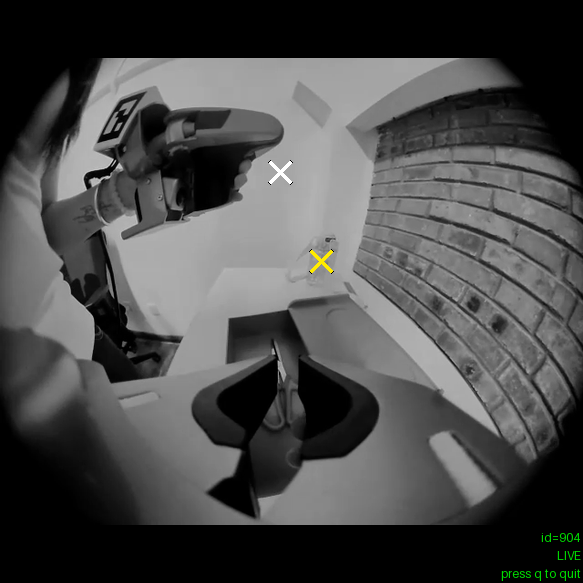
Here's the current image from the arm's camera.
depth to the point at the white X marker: 446 millimeters
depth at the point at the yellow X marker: 422 millimeters
